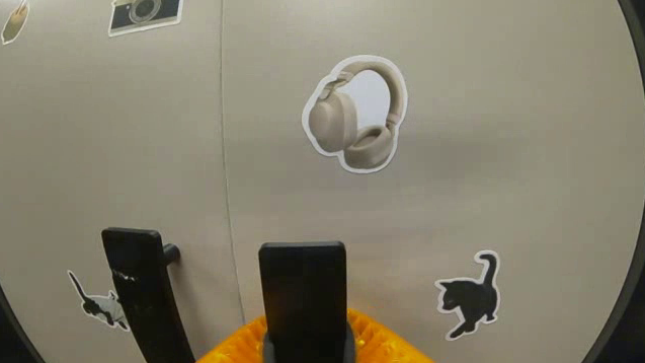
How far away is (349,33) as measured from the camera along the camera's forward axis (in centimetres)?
14.1

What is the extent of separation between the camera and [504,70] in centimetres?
14.1

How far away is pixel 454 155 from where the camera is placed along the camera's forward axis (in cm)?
14.6

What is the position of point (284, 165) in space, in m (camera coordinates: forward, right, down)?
(0.148, -0.018, -0.008)

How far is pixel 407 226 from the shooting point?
15.0cm

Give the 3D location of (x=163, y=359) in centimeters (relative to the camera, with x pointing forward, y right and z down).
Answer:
(12.2, -7.5, 10.0)

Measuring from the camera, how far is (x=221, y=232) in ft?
0.500

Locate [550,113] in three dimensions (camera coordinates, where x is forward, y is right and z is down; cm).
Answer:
(14.3, 12.6, -4.0)

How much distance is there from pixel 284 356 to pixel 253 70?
143 mm

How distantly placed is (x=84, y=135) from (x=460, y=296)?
0.232m

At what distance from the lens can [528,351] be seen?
0.162m

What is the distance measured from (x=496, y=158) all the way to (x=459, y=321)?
103 millimetres

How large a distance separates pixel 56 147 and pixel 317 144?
0.160 metres

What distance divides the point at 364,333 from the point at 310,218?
64 millimetres

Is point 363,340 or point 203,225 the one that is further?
point 203,225

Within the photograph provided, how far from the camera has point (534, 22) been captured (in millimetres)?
138

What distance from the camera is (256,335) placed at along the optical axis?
12.0 cm

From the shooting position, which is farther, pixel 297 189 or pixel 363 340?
pixel 297 189

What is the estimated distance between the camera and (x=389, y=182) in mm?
148

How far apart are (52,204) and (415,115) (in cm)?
22.1

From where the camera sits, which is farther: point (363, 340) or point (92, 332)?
point (92, 332)
